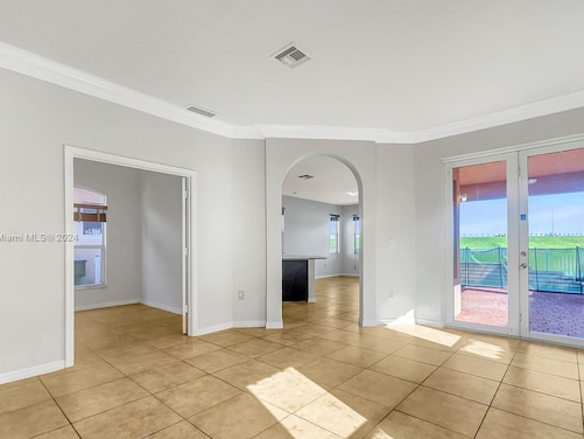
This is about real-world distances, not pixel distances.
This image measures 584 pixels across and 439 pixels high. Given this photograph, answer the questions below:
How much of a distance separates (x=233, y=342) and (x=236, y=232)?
1.53 meters

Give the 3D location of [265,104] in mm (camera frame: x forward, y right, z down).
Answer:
(3852, -313, -1367)

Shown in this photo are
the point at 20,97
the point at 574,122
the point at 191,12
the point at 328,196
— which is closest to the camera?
the point at 191,12

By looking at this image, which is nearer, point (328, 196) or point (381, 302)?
point (381, 302)

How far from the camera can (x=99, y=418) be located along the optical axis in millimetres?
2145

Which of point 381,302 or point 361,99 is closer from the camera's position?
point 361,99

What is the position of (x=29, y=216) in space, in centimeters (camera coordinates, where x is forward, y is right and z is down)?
(295, -240, -2)

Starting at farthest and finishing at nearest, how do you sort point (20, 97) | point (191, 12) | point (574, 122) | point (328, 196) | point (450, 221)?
point (328, 196)
point (450, 221)
point (574, 122)
point (20, 97)
point (191, 12)

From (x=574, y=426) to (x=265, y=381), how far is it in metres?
2.24

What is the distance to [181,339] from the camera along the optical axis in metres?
4.00

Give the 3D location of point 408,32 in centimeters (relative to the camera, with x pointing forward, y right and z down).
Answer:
(253, 93, -147)

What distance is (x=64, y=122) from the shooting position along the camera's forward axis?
3195 mm

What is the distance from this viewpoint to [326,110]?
13.2 feet

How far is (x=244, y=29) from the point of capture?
8.39ft

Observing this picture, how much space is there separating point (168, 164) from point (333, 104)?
7.12 feet

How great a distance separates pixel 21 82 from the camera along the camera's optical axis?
9.80ft

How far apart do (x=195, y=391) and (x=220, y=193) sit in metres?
2.68

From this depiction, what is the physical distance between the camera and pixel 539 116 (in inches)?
148

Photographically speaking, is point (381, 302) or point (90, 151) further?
point (381, 302)

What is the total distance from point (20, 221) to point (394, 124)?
14.5ft

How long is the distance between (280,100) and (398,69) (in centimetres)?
135

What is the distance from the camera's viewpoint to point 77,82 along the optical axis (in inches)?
128

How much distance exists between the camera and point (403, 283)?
4.64 metres
